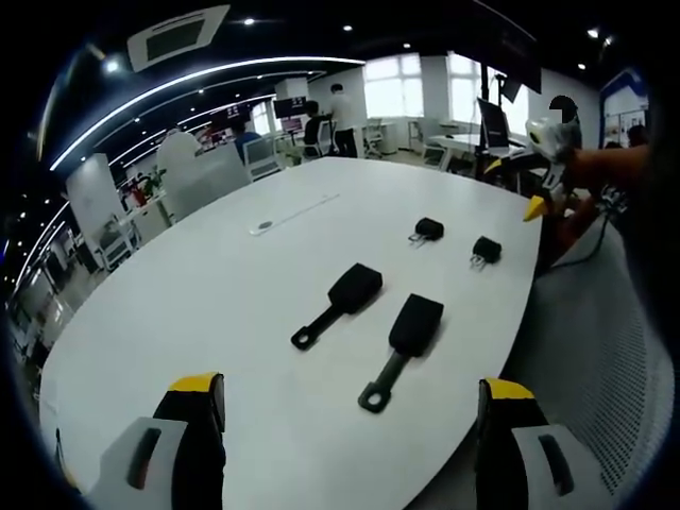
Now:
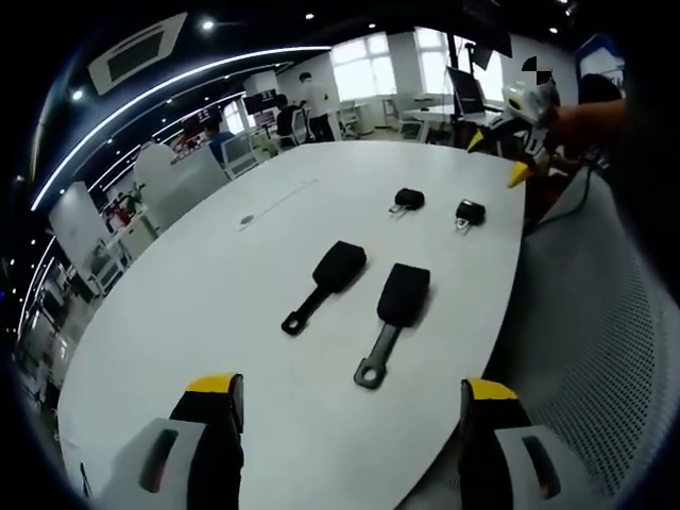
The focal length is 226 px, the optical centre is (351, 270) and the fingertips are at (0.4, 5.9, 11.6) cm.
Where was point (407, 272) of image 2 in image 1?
[421, 304]
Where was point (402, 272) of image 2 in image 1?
[416, 303]
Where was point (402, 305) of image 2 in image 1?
[413, 335]
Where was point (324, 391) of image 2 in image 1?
[328, 409]
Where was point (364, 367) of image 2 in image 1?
[370, 390]
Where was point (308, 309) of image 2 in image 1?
[320, 326]
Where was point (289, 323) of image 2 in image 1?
[299, 337]
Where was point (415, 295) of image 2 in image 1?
[427, 327]
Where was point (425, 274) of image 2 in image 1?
[439, 308]
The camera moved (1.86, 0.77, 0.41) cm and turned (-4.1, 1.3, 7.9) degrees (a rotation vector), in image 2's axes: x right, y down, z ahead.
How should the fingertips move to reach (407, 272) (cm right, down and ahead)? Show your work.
In image 1: (421, 304)
Lens distortion: too large to triangulate
Depth by eye ≈ 27.4 cm
Right of the camera = (x − centre x) × depth ÷ focal length = (407 − 351) × 27.4 ÷ 226 = 6.8 cm
Down from the camera = (y − centre y) × depth ÷ focal length = (272 − 270) × 27.4 ÷ 226 = 0.2 cm
From the fingertips = (right, down, depth) − fingertips = (6.8, 0.2, 27.4) − (0.4, 5.9, 11.6) = (6.4, -5.7, 15.8) cm
Between the fingers? no
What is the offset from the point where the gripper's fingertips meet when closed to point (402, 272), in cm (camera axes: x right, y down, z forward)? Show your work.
In image 1: (416, 303)
Lens distortion: too large to triangulate
Depth by eye ≈ 27.6 cm
Right of the camera = (x − centre x) × depth ÷ focal length = (402 − 351) × 27.6 ÷ 226 = 6.2 cm
Down from the camera = (y − centre y) × depth ÷ focal length = (272 − 270) × 27.6 ÷ 226 = 0.2 cm
From the fingertips = (right, down, depth) − fingertips = (6.2, 0.2, 27.6) − (0.4, 5.9, 11.6) = (5.8, -5.7, 16.0) cm
Between the fingers? no
